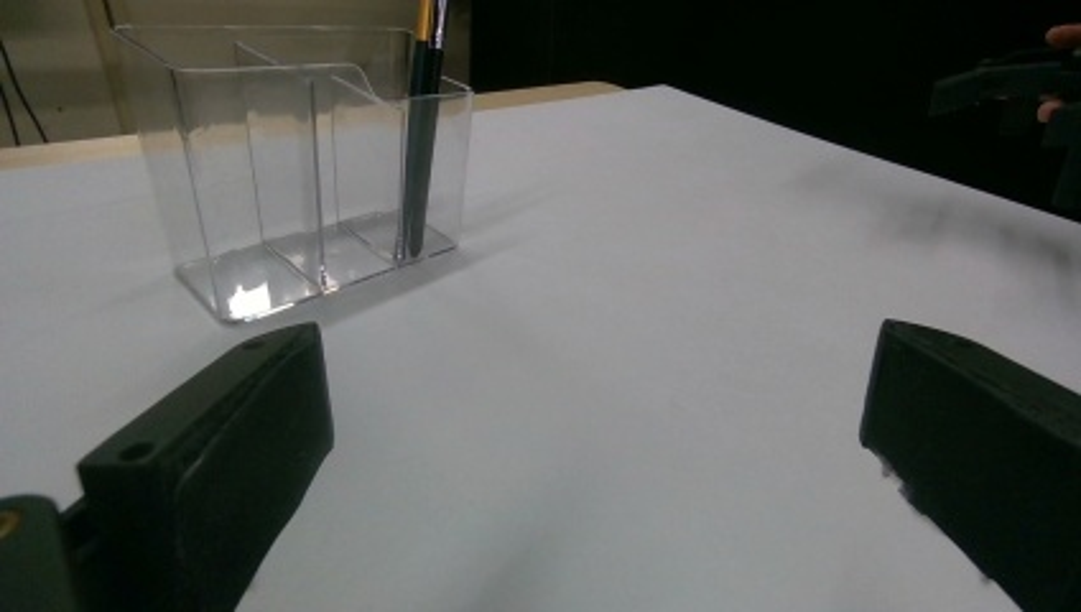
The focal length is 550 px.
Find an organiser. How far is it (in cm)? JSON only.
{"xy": [271, 108], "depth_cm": 19.4}
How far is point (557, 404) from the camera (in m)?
0.22
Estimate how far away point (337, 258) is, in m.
0.25
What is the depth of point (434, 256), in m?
0.30
